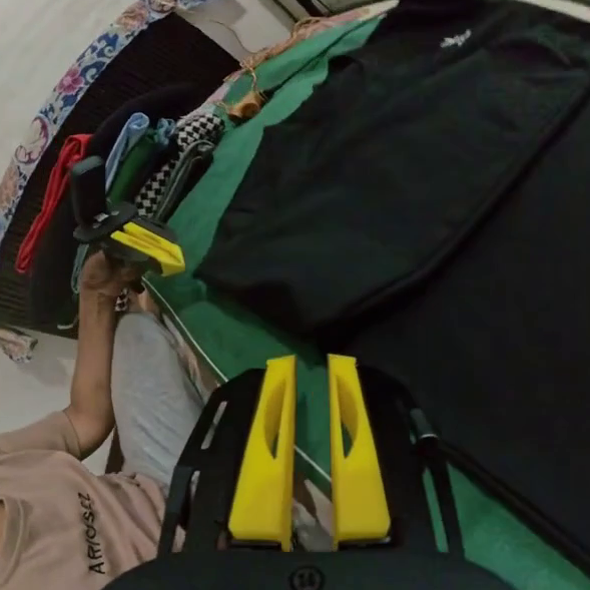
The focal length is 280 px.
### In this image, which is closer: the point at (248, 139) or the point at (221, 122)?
The point at (248, 139)

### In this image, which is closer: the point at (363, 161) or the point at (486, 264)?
The point at (486, 264)

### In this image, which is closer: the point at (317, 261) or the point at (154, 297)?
The point at (317, 261)

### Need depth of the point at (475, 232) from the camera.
Approx. 9.0 inches

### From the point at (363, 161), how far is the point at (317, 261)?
Approx. 5.8 inches

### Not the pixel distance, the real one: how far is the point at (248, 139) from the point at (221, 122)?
Approx. 7.2 inches

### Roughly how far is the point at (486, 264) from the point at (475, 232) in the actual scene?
Approx. 1.4 inches

